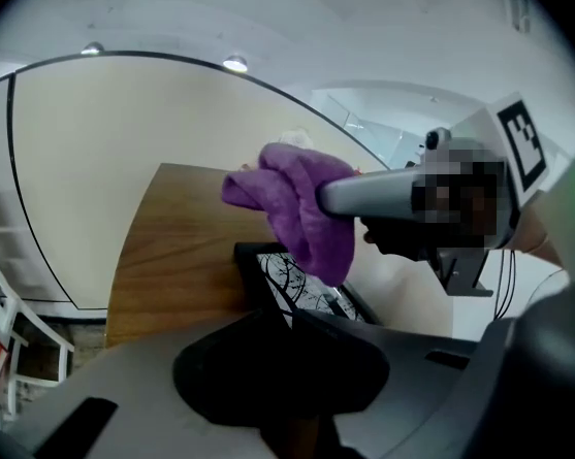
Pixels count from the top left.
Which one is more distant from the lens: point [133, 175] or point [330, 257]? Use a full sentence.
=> Measured from the camera, the farther of point [133, 175] and point [330, 257] is point [133, 175].
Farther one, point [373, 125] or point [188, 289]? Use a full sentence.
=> As for point [373, 125] and point [188, 289], the farther away is point [373, 125].
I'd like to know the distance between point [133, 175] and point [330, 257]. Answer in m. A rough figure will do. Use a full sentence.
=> The distance from point [133, 175] to point [330, 257] is 0.48 m.
